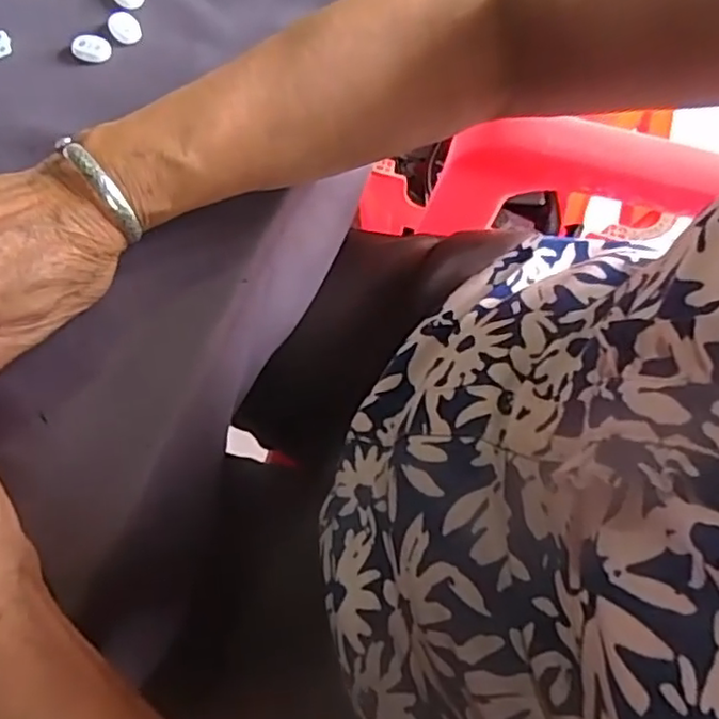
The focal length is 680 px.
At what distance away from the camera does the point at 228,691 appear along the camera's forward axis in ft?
1.206

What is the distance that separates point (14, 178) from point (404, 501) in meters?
0.223

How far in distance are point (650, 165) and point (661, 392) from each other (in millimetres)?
222

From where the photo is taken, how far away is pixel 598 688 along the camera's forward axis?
0.218 m

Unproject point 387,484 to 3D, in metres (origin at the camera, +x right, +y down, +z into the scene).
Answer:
(0.010, 0.056, 0.319)

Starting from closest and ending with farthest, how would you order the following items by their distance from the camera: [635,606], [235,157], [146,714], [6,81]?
[635,606] → [146,714] → [235,157] → [6,81]

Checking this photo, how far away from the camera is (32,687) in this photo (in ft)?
0.657

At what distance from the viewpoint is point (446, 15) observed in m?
0.303

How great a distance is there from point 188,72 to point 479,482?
26.9cm

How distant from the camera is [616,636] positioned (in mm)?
208

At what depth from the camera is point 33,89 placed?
1.158ft

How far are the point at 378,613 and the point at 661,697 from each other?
0.485ft

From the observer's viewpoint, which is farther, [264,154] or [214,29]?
[214,29]

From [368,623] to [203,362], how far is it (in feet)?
0.463

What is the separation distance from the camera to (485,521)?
0.278 meters

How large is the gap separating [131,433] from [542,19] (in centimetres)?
25.7

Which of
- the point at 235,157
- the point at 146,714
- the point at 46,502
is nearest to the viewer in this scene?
the point at 146,714

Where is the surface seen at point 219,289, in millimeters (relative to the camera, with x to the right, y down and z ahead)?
(-70, -34, 320)

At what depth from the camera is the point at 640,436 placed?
215mm

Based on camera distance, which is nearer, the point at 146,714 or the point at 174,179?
the point at 146,714

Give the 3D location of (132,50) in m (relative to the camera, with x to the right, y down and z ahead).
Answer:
(-0.132, -0.180, 0.367)

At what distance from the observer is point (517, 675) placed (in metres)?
0.269

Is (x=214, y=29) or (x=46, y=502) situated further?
(x=214, y=29)
